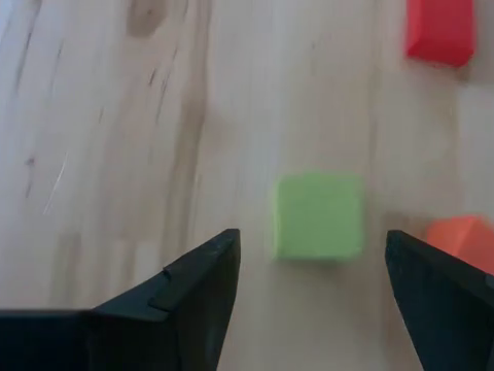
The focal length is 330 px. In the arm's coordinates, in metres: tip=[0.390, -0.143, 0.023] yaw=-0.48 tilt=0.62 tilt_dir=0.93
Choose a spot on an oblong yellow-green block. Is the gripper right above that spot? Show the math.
Oblong yellow-green block: pixel (333, 223)
Spot straight below the gripper: (311, 250)
Offset right in the picture ≈ 0.009 m
Offset up in the picture ≈ 0.010 m
Picture right, in the arm's axes = (cos(yaw), sin(yaw)) = (cos(-0.48), sin(-0.48)) = (0.887, -0.462)
Picture up, in the arm's axes = (-sin(yaw), cos(yaw)) = (0.462, 0.887)
Move = offset right · picture right + offset up · picture up = 0.009 · (0.887, -0.462) + 0.010 · (0.462, 0.887) = (0.013, 0.005) m
Goal = tip + move = (0.390, -0.143) + (0.013, 0.005) = (0.403, -0.138) m
Distance to move = √(0.013² + 0.005²) = 0.014 m
Lined up (within 0.02 m)? 0.014 < 0.02, so yes
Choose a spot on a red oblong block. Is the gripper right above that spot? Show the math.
Red oblong block: pixel (442, 19)
Spot straight below the gripper: (311, 250)
Offset right in the picture ≈ 0.068 m
Offset up in the picture ≈ 0.113 m
Picture right, in the arm's axes = (cos(yaw), sin(yaw)) = (cos(-0.48), sin(-0.48)) = (0.887, -0.462)
Picture up, in the arm's axes = (-sin(yaw), cos(yaw)) = (0.462, 0.887)
Move = offset right · picture right + offset up · picture up = 0.068 · (0.887, -0.462) + 0.113 · (0.462, 0.887) = (0.113, 0.069) m
Goal = tip + move = (0.390, -0.143) + (0.113, 0.069) = (0.503, -0.074) m
Distance to move = √(0.113² + 0.069²) = 0.132 m
Lined up (within 0.02 m)? 0.132 ≥ 0.02, so no
